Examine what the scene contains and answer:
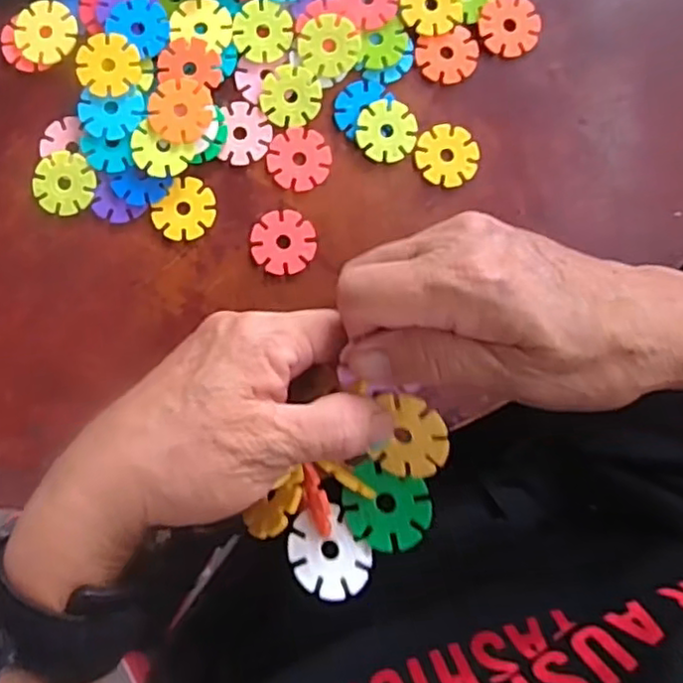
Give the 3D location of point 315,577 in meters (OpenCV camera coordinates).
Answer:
(-0.013, 0.083, 0.259)

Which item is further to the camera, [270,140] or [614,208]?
[614,208]

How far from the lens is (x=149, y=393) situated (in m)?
0.225

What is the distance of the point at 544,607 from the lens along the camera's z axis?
27.5 centimetres

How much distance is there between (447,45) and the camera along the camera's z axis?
331mm

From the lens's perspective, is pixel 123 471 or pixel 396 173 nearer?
pixel 123 471

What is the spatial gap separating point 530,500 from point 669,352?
0.139 m

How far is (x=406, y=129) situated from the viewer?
32.9 cm

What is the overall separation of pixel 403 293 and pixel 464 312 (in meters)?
0.020

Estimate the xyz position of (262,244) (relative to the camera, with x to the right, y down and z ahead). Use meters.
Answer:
(-0.041, -0.049, 0.319)

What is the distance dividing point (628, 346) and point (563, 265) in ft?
0.103

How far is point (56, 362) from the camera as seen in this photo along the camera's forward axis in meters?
0.300

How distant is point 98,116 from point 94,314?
98 mm

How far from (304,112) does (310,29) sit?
0.042 m

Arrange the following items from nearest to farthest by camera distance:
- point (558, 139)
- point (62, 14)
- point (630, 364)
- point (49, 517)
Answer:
point (49, 517) < point (630, 364) < point (62, 14) < point (558, 139)

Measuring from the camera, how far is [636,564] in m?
0.280

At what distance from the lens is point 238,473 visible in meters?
0.222

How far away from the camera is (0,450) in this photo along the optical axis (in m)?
0.299

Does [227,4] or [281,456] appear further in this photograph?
[227,4]

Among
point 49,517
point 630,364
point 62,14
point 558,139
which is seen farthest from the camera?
point 558,139

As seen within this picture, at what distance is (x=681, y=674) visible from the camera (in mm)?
222

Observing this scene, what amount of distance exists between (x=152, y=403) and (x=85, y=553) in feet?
0.167

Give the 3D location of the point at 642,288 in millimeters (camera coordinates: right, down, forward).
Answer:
(99, -21, 246)
